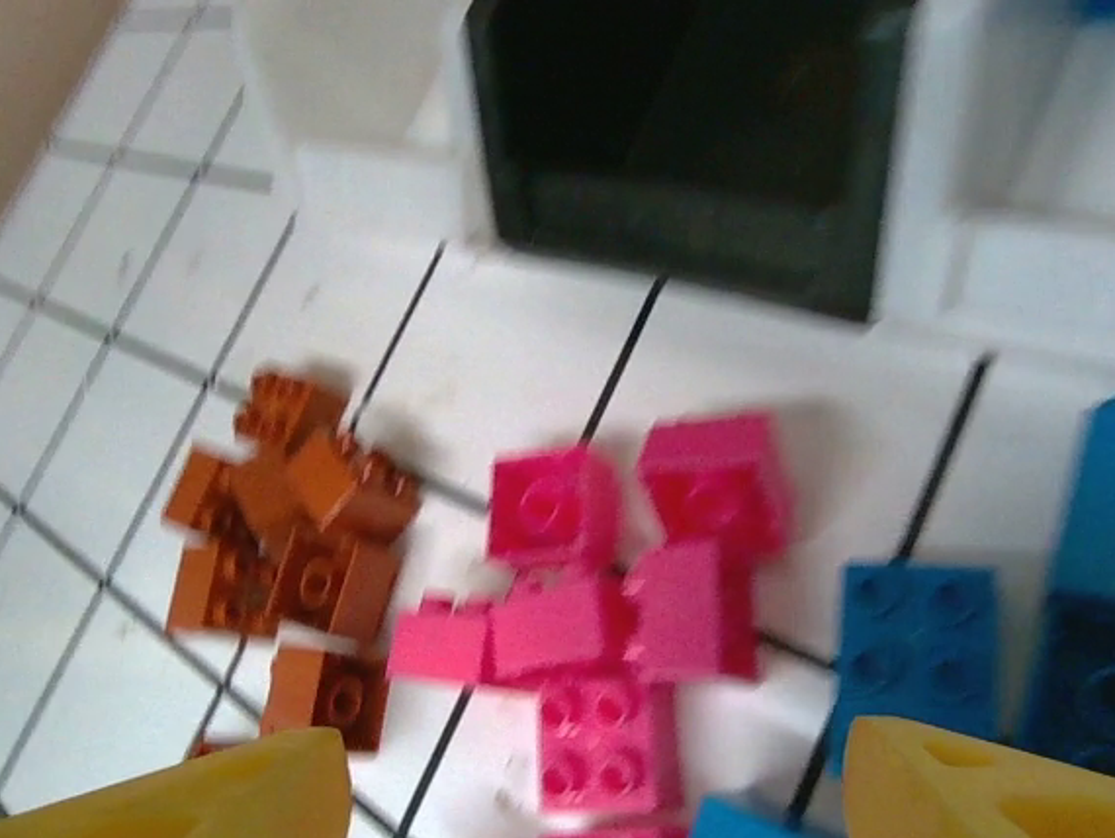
If this photo were flipped left-to-right, on which side would the blue lego at (916, 621) appear, right or left?
Answer:
left
To back away from the blue lego at (916, 621), should the gripper move toward the left or right side of the image?
Answer:
left
